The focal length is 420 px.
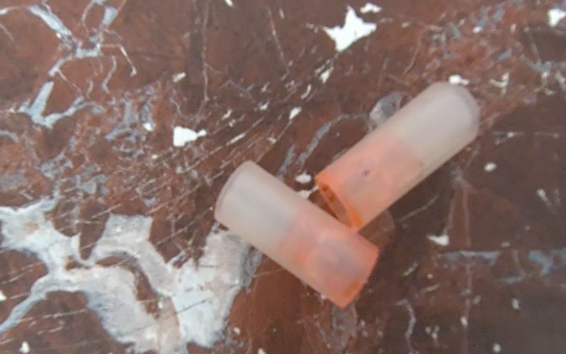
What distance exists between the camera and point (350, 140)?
0.11 meters

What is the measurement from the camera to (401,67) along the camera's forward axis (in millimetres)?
114

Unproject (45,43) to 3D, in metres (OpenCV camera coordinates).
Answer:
(-0.065, -0.034, 0.115)

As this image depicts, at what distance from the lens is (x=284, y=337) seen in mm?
99

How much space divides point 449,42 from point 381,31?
0.02 m

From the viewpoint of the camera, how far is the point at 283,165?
108 mm

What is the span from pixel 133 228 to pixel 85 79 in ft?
0.13

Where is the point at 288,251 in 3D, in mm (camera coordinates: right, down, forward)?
(1, 16, 95)

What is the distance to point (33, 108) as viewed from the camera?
0.11 metres

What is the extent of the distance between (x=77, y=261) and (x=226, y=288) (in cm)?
3.8

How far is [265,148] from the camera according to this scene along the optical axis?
0.11 m

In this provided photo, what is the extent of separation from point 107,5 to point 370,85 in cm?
7.4

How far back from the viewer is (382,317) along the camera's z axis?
0.331ft

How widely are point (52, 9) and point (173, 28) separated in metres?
0.03

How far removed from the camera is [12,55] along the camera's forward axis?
0.12 meters

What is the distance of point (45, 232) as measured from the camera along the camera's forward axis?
0.342 ft

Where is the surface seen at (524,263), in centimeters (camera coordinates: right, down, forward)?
(5.7, 2.0, 10.4)

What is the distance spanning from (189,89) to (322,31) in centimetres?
3.8
